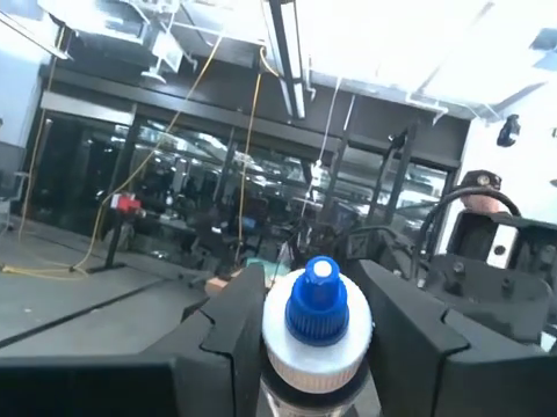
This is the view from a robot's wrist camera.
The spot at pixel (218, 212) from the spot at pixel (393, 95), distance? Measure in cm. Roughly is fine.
266
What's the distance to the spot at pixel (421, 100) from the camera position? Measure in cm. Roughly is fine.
447
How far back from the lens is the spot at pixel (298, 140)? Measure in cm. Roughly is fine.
496
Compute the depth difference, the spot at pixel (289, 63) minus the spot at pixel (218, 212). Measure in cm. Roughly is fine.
-184
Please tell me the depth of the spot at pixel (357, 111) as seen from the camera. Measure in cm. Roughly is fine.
491
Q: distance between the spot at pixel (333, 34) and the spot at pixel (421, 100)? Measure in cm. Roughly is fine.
150
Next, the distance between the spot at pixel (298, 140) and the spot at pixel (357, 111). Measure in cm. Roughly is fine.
86
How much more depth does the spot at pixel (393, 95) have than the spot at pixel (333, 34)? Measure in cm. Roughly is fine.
95
